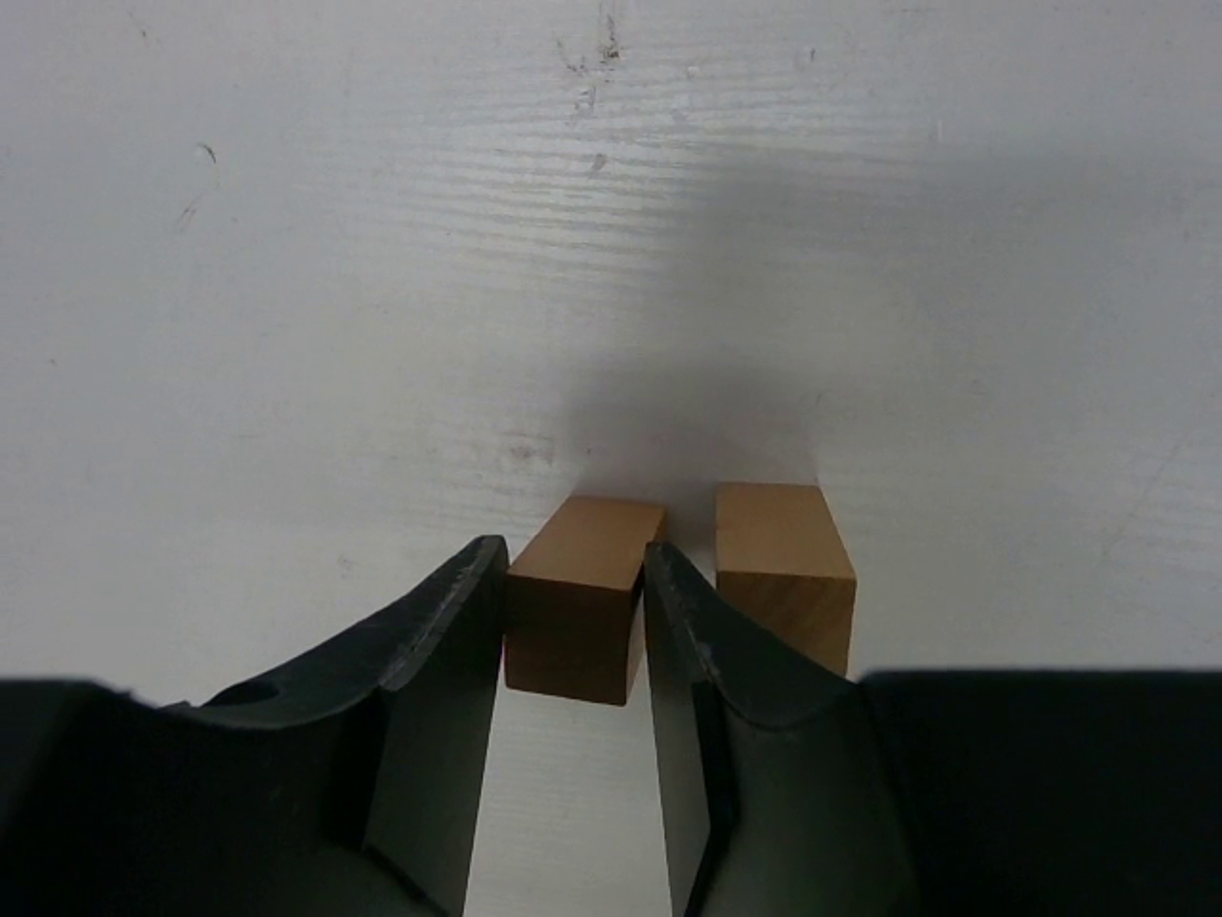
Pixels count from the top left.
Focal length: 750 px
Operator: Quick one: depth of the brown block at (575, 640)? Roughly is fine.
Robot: approximately 6 in
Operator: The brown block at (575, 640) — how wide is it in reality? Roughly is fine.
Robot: approximately 1 in
